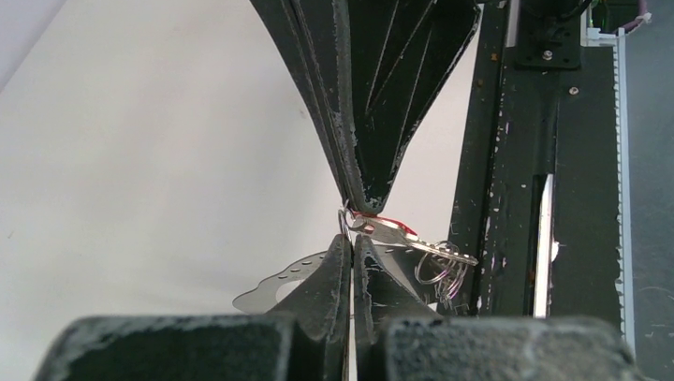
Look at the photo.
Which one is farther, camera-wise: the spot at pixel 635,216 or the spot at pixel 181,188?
spot at pixel 181,188
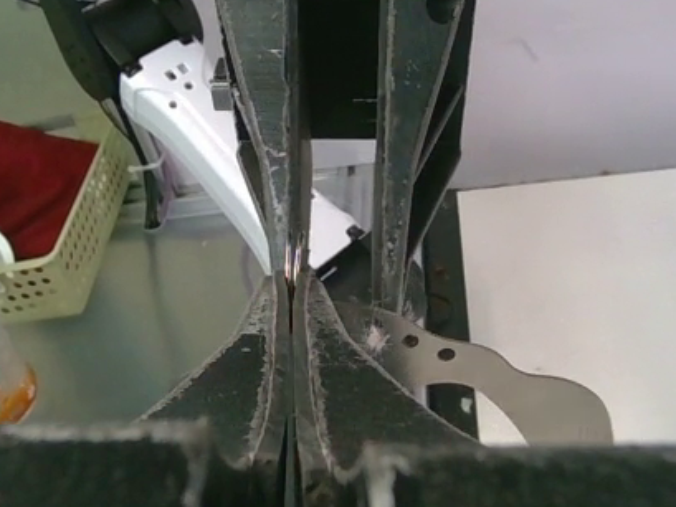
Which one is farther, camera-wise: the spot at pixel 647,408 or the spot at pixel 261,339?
spot at pixel 647,408
